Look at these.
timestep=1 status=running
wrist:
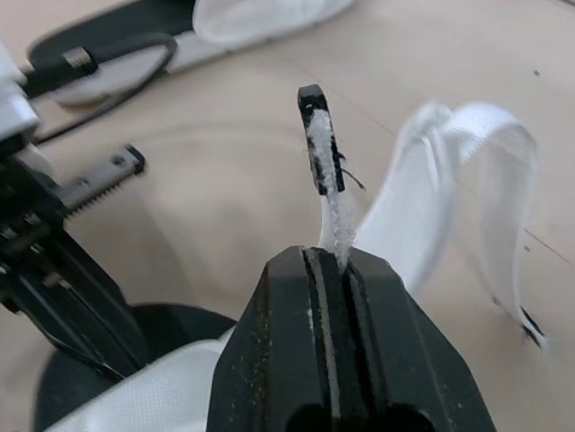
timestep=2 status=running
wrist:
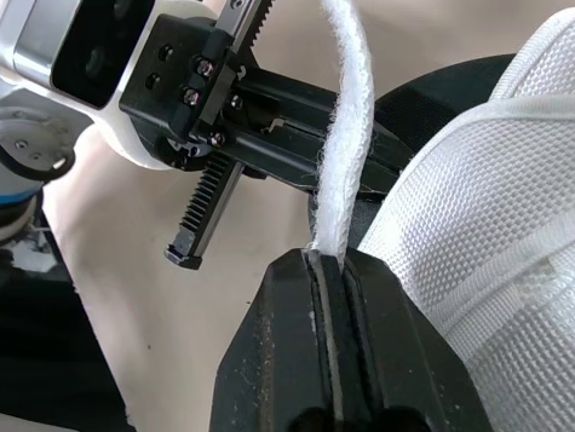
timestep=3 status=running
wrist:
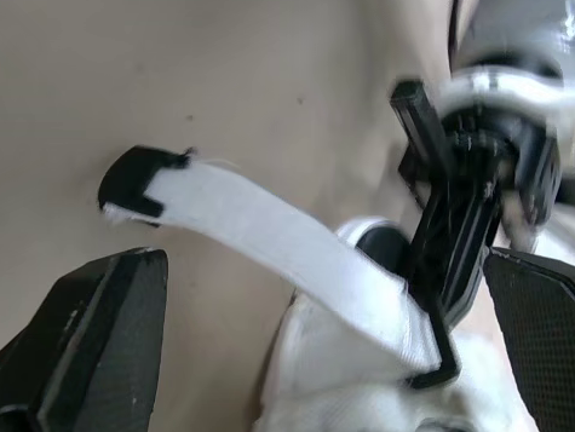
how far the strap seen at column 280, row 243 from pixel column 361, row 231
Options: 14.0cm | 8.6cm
8.6cm
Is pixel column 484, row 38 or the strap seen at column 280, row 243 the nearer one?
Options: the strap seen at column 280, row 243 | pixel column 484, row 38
the strap seen at column 280, row 243
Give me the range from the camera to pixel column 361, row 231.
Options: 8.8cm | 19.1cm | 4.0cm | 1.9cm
19.1cm
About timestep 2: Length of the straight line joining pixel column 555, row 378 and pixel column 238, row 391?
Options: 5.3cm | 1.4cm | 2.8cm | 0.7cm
5.3cm
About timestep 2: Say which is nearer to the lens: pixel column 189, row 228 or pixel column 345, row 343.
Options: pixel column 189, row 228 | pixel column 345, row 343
pixel column 345, row 343
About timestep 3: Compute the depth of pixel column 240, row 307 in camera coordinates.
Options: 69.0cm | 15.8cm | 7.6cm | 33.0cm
15.8cm
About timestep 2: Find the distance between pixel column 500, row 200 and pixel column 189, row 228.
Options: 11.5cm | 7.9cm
11.5cm
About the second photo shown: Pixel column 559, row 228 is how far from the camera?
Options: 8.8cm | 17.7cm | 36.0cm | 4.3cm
8.8cm
